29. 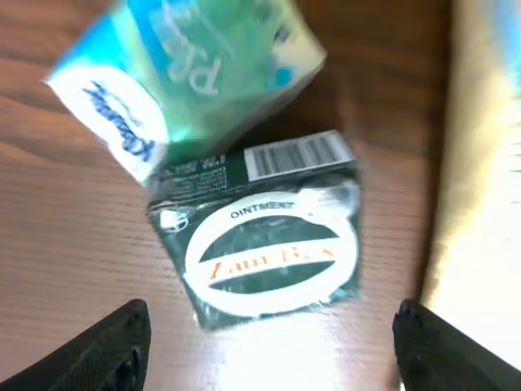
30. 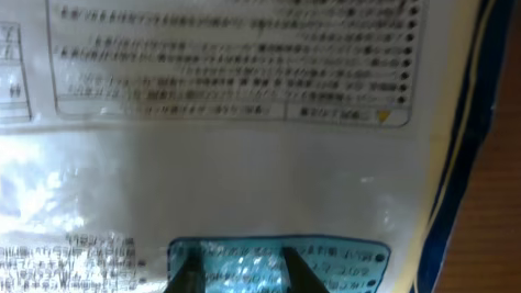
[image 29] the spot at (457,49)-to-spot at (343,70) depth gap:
24 millimetres.
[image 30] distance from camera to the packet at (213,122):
107 millimetres.
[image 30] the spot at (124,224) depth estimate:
107 millimetres.
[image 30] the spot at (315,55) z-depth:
107 millimetres.
